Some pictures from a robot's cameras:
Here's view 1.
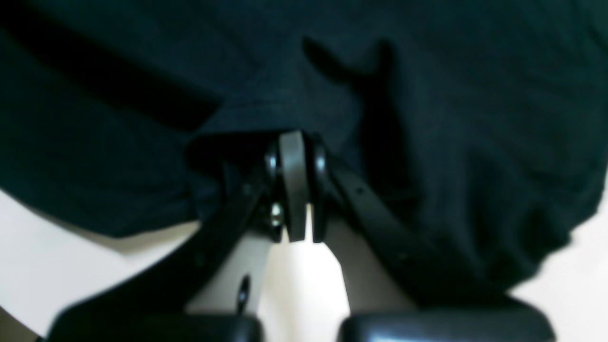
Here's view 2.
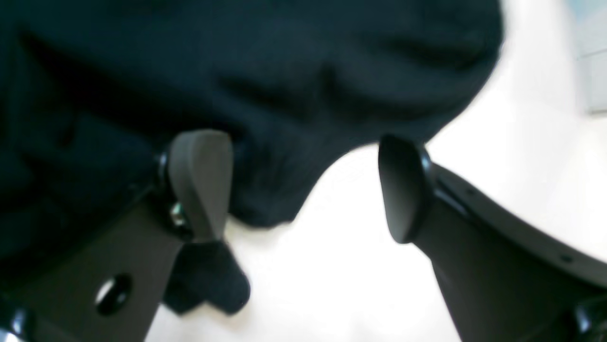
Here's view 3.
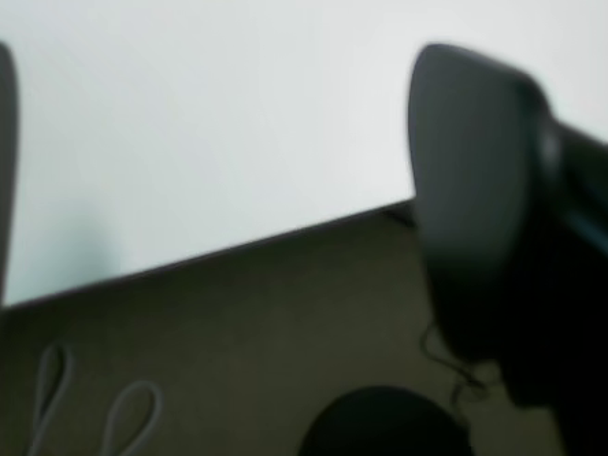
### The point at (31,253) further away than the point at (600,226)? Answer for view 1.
No

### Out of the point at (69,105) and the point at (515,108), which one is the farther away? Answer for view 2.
point at (515,108)

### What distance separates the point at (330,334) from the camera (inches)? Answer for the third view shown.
36.7

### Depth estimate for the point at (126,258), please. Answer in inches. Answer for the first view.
6.3

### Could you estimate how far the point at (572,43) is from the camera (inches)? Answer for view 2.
14.1

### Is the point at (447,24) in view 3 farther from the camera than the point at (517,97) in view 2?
No

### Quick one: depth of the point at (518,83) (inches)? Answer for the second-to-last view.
12.1

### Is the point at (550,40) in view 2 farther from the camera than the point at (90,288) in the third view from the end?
Yes

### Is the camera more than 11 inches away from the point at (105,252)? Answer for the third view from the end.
No

